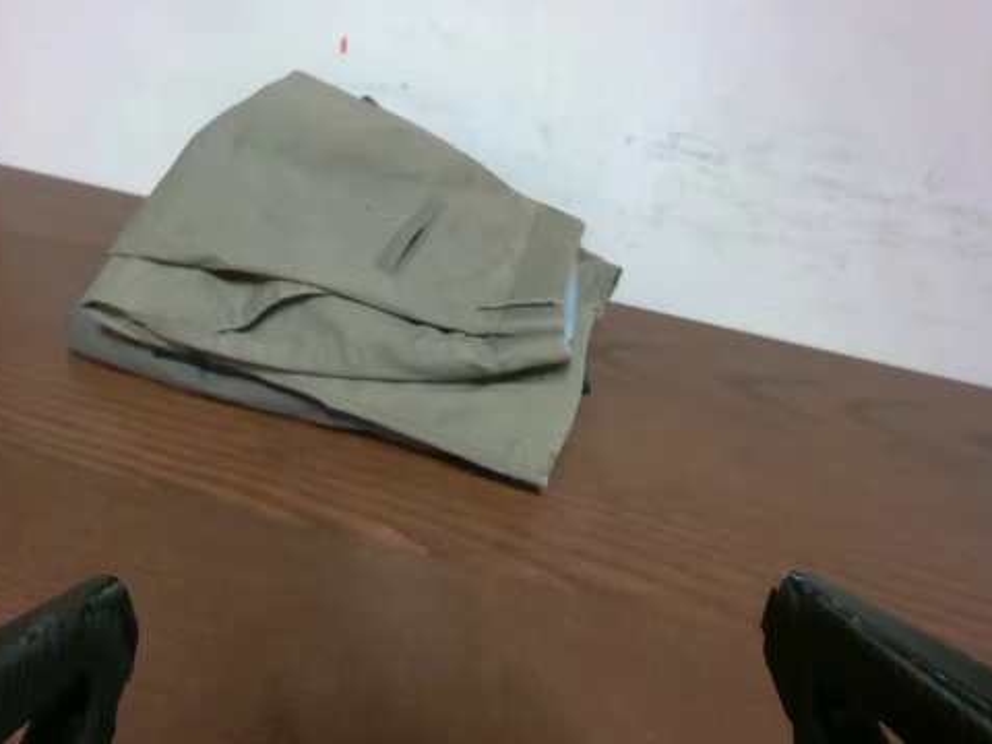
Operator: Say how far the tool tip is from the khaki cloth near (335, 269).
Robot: 30.3 cm
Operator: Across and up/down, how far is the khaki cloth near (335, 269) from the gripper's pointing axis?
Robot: left: 6.6 cm, then down: 4.1 cm
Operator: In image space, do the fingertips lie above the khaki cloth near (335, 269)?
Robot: no
